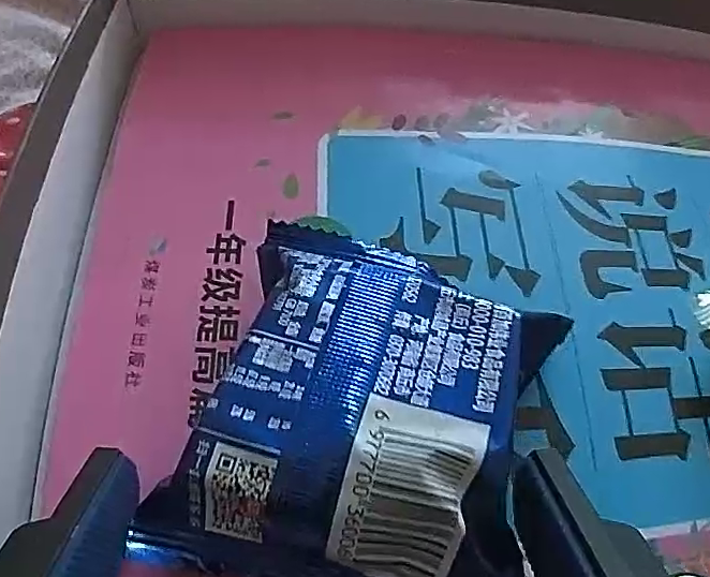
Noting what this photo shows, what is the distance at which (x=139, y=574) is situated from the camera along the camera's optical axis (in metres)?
0.119

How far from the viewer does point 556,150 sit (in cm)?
18.7

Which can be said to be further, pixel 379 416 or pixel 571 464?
pixel 571 464

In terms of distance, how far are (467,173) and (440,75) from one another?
0.136 ft

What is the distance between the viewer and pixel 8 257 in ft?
0.428

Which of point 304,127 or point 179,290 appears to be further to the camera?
point 304,127

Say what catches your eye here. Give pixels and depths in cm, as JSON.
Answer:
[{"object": "blue snack packet", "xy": [365, 441], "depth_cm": 11.0}]

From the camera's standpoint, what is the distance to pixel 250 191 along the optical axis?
0.173 meters

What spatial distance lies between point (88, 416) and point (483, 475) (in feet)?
0.277

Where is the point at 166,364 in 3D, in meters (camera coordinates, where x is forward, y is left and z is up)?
(0.144, 0.042, -0.017)

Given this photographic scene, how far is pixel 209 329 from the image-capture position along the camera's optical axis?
15.0cm

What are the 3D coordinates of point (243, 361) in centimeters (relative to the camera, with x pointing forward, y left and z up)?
(11.9, 2.0, -1.3)

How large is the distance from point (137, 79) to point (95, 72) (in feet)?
0.067

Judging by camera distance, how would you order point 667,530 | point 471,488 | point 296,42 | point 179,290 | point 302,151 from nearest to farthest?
point 471,488, point 667,530, point 179,290, point 302,151, point 296,42

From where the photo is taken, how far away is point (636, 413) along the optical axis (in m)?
0.143

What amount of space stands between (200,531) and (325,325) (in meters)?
0.045

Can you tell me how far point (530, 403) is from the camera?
144mm

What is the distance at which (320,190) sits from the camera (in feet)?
0.572
